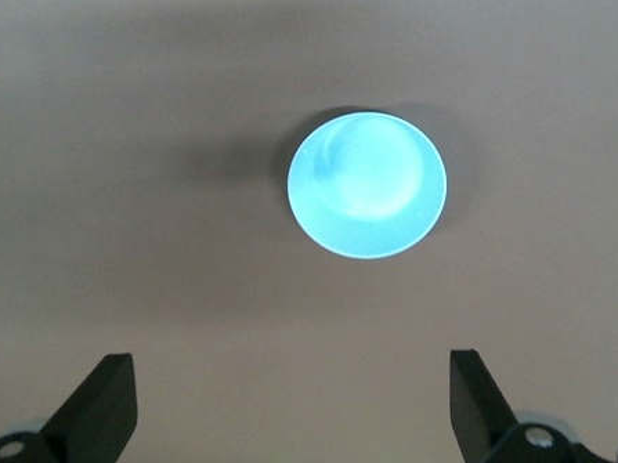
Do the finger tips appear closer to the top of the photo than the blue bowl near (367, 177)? no
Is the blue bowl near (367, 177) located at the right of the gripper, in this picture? yes
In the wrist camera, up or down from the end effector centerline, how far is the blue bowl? up by 0.017 m
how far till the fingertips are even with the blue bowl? 0.288 m
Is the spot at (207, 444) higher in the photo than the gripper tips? no
